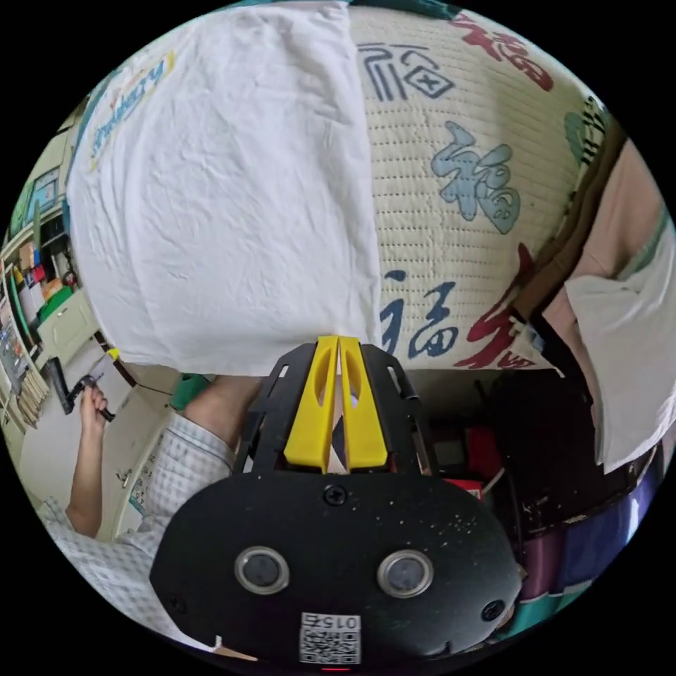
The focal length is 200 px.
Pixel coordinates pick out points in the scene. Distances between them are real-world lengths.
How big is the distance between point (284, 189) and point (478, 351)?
1.228ft

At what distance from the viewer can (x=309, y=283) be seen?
24.7cm

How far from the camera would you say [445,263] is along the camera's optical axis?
0.221 meters

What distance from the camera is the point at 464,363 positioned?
1.047 feet

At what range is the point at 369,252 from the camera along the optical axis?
0.741 feet

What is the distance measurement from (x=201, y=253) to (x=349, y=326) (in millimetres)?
238

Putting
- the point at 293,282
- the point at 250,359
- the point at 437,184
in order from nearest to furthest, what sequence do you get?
1. the point at 437,184
2. the point at 293,282
3. the point at 250,359

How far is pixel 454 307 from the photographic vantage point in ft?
0.833

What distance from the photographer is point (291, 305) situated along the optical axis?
26.7 cm

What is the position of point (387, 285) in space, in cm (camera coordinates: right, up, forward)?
(6.3, 7.9, 25.2)

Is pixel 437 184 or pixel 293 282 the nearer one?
pixel 437 184

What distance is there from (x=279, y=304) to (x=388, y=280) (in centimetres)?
15.0

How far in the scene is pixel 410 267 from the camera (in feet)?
0.762

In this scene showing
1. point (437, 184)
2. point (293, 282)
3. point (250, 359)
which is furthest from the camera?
point (250, 359)

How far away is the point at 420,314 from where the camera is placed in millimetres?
270

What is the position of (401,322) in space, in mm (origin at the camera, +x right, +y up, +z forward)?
(89, 34, 282)

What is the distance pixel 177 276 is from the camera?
0.787 ft

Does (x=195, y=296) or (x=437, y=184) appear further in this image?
(x=195, y=296)

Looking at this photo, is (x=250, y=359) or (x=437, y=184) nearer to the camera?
(x=437, y=184)

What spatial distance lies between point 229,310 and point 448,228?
12.62 inches

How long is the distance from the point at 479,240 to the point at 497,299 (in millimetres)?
94

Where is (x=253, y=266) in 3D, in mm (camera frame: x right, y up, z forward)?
(-111, 102, 232)
